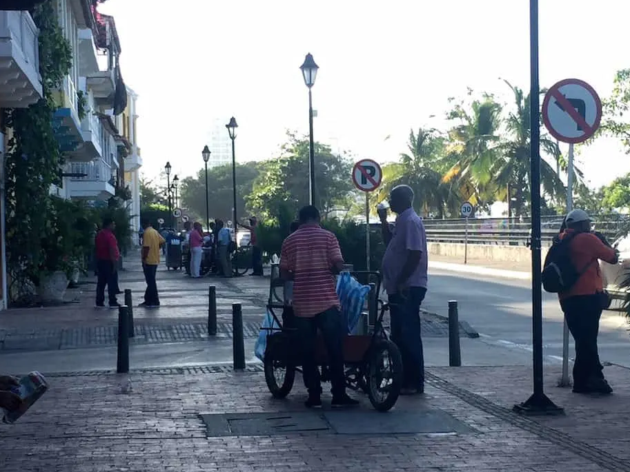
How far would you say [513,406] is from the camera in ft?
31.4

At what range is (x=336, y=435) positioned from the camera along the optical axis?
8.43m

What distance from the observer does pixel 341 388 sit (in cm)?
958

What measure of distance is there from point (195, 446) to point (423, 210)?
217 feet

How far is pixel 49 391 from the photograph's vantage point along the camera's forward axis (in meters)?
10.8

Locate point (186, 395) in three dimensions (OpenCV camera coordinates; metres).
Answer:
(-1.21, 1.50, 10.42)

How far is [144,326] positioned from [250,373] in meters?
5.96

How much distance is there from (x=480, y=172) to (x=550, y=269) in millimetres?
47261

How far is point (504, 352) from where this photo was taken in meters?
14.4

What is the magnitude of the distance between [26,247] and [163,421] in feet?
45.1

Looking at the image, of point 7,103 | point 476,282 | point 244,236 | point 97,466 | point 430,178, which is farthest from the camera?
point 430,178

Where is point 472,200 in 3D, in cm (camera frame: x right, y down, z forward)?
(960, -215, 6755)

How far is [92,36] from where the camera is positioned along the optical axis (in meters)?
37.8

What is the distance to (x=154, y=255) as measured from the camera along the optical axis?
21315 mm

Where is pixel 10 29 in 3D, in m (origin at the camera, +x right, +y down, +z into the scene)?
(-4.69, -3.19, 17.04)

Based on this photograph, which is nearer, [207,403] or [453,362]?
[207,403]

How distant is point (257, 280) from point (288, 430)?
23.5 m

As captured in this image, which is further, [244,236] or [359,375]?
[244,236]

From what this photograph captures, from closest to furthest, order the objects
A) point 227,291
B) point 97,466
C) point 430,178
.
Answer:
point 97,466, point 227,291, point 430,178

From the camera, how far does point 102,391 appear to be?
10.8 metres

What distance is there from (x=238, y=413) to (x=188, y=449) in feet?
5.07

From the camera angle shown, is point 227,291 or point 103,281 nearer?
point 103,281

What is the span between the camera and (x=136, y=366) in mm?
12854
